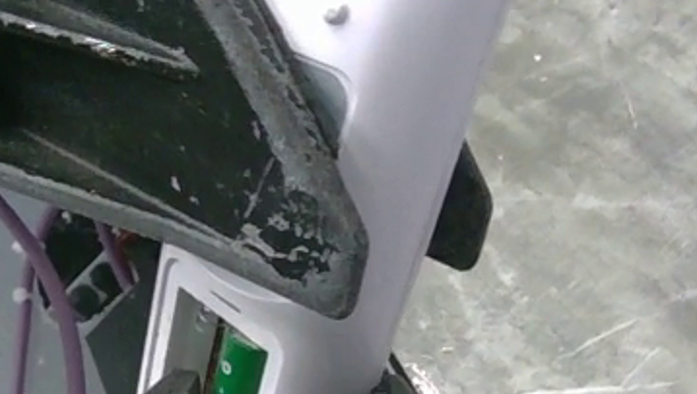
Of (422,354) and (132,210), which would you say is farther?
(422,354)

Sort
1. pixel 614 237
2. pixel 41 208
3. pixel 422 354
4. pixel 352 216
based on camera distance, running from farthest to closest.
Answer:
pixel 41 208, pixel 422 354, pixel 614 237, pixel 352 216

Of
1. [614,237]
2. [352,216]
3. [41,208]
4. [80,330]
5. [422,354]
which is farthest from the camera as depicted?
[41,208]

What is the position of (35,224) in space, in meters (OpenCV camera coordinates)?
(-0.183, 0.016, 0.486)

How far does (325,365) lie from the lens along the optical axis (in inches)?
4.94

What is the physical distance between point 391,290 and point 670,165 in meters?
0.214

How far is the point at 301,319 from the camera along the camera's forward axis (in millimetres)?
123

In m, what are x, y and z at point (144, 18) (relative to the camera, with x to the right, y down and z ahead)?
(-0.028, -0.024, 0.116)

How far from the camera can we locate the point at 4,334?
0.466 meters

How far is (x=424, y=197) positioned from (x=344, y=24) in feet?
0.083

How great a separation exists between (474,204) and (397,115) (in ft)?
0.081

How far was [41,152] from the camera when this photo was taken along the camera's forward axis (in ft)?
0.429

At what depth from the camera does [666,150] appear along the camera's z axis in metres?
0.307

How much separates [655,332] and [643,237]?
0.035m

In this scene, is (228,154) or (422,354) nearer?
(228,154)

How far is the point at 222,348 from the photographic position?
0.440 feet

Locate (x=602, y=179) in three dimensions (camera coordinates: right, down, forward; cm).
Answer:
(9.3, -0.6, 31.6)

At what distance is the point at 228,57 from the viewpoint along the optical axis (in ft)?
0.351

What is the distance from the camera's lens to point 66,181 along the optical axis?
0.413 ft

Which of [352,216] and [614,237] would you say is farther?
[614,237]

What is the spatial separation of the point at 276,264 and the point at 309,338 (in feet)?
0.063

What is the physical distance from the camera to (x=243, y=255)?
112 mm
